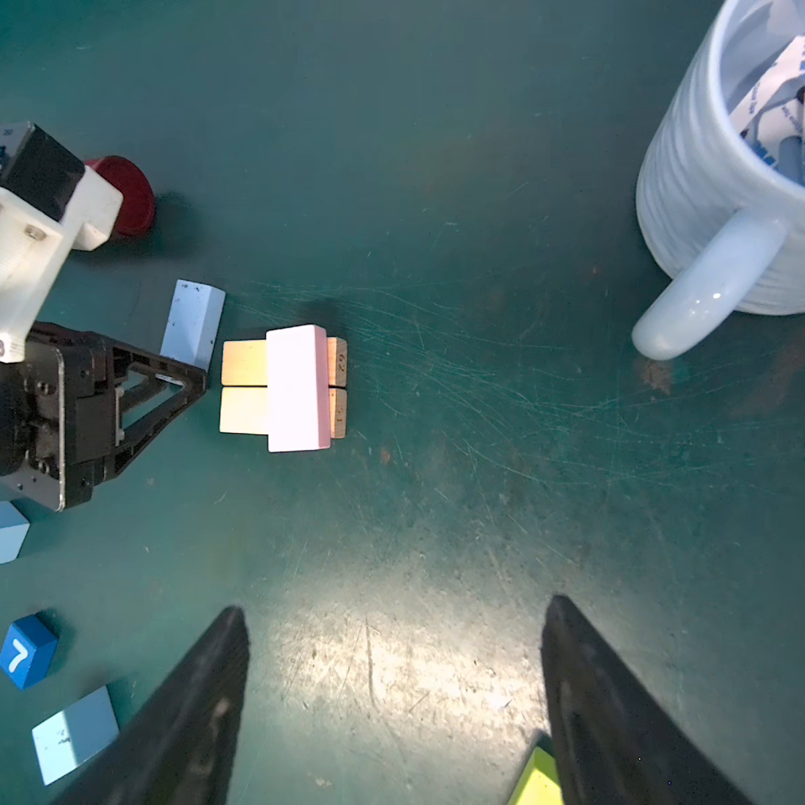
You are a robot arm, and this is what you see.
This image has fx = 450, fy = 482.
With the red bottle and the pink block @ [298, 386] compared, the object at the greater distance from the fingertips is the red bottle.
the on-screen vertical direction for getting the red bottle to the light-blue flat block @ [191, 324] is down
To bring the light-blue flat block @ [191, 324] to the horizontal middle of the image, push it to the right.
